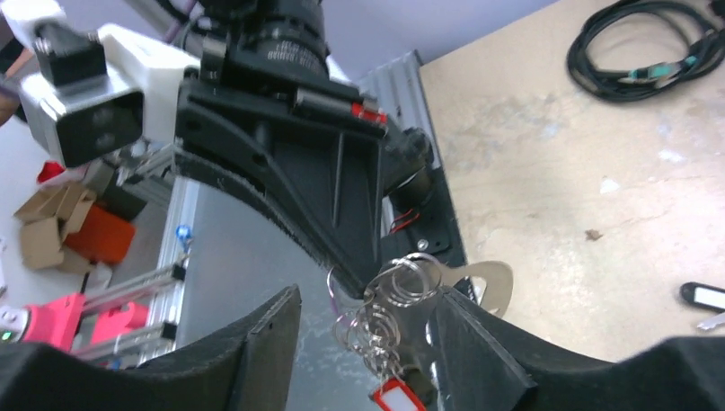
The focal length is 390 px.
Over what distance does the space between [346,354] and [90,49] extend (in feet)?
1.41

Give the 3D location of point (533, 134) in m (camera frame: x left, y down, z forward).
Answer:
(-0.231, -0.096, 0.520)

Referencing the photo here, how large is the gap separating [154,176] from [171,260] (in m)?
0.49

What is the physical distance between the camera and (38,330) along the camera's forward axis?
74.7 centimetres

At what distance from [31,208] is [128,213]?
474mm

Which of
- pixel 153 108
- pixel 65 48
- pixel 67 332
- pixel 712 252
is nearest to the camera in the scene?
pixel 65 48

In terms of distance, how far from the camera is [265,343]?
3.74 inches

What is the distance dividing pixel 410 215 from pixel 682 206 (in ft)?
1.01

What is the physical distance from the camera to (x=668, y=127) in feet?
1.44

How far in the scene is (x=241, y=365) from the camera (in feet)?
0.26

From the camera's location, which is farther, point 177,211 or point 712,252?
point 177,211

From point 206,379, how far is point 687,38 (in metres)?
0.64

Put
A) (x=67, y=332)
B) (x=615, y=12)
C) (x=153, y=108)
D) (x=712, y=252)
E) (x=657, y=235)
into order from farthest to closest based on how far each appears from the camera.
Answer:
(x=67, y=332) > (x=615, y=12) > (x=657, y=235) > (x=712, y=252) > (x=153, y=108)

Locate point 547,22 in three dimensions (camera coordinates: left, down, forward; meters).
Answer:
(-0.287, -0.284, 0.597)

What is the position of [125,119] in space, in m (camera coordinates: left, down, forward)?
(0.112, -0.041, 0.187)

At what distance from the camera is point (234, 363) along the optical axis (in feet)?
0.24

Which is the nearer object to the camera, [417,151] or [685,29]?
[417,151]

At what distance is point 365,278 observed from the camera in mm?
182

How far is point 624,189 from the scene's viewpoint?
43.1cm

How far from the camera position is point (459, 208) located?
524 millimetres

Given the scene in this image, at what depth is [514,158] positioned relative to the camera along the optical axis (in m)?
0.52

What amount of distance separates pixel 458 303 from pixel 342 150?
111mm

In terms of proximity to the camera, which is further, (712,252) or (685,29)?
(685,29)
